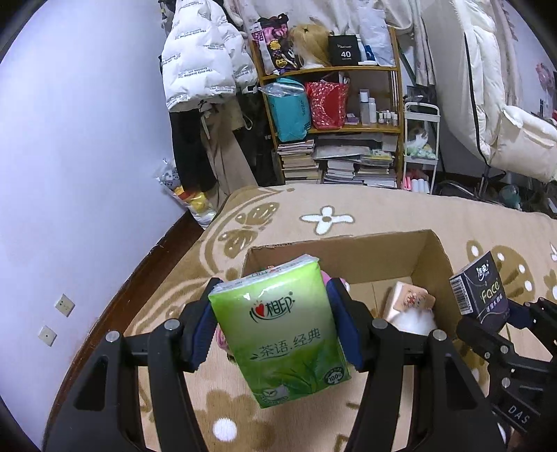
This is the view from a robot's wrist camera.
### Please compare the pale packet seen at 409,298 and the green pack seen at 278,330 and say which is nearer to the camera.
The green pack is nearer the lens.

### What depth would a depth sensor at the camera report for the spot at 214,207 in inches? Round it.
Around 48 in.

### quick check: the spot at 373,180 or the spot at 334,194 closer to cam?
The spot at 334,194.

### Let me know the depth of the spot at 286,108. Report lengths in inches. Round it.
About 36 in from the camera.

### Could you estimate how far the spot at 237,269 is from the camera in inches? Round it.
I'd estimate 15 in.

